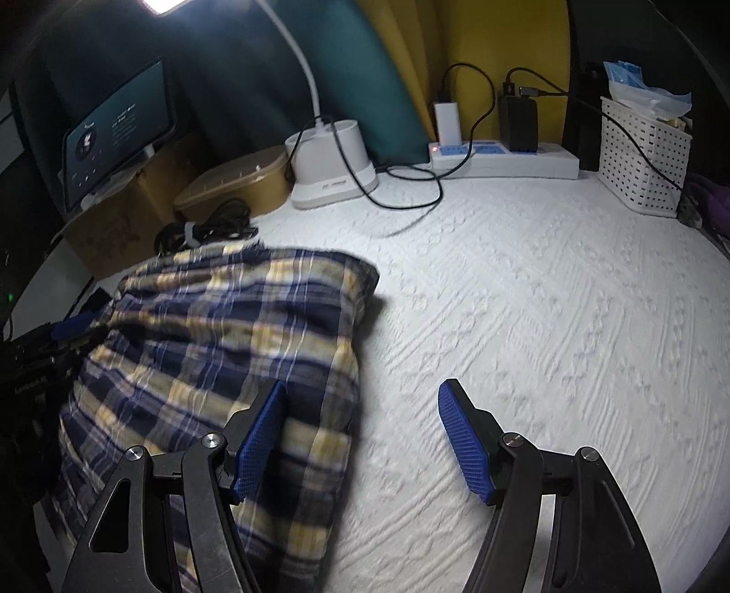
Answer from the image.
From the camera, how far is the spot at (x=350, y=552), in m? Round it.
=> 0.09 m
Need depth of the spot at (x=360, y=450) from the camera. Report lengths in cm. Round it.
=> 12 cm
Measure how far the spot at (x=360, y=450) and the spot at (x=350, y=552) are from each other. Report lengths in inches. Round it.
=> 2 in
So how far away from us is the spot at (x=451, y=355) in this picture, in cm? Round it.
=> 15 cm
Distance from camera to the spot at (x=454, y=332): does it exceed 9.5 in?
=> no
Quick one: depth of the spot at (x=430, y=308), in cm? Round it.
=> 17 cm
